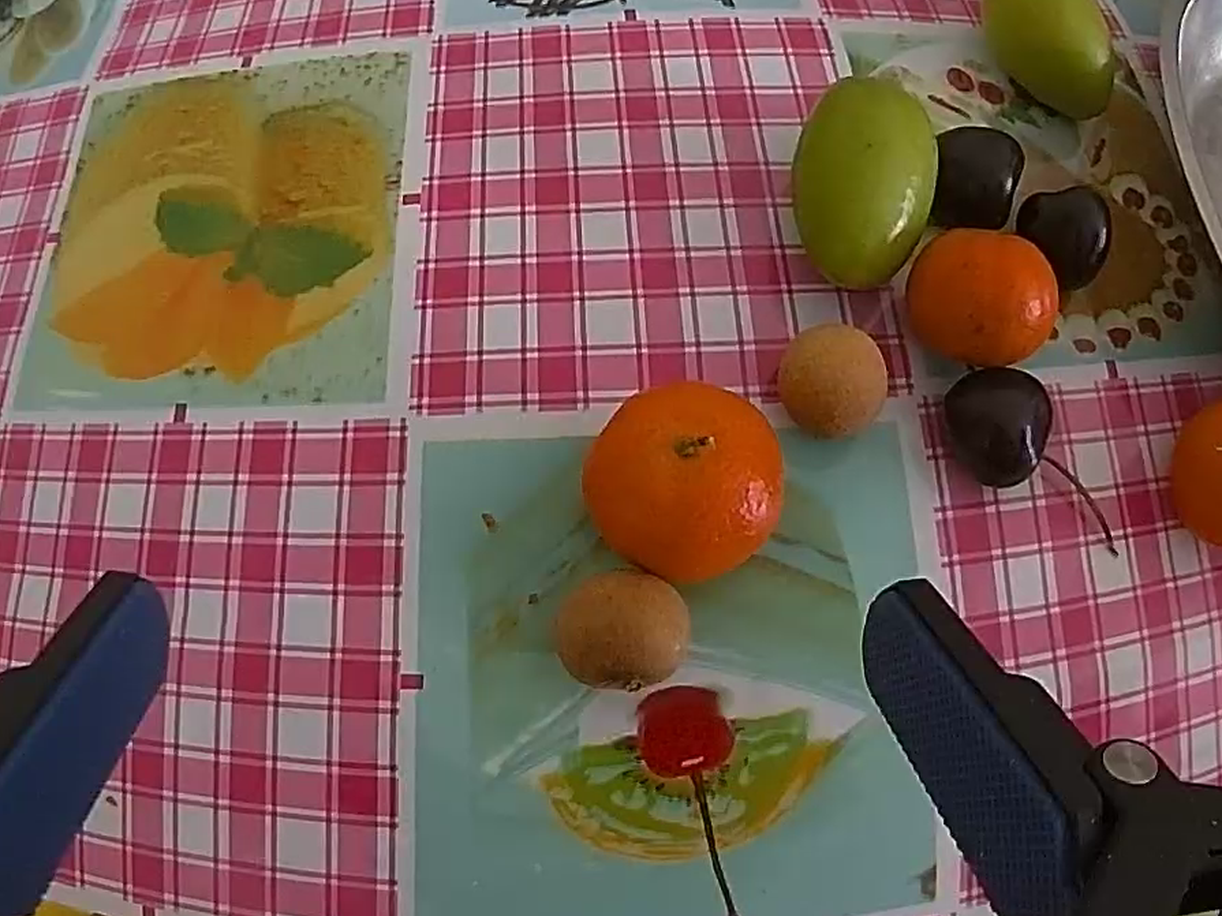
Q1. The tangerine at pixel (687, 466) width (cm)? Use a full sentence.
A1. To fit around the tangerine at pixel (687, 466), the fingers should spread 4 cm.

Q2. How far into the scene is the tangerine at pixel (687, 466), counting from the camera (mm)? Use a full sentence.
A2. The tangerine at pixel (687, 466) is at a depth of 153 mm.

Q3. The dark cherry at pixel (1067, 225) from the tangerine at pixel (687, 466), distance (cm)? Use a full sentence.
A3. The distance separating the dark cherry at pixel (1067, 225) and the tangerine at pixel (687, 466) is roughly 12 cm.

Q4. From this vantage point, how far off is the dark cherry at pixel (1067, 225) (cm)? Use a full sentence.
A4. Measured from the camera, the dark cherry at pixel (1067, 225) is 18 cm away.

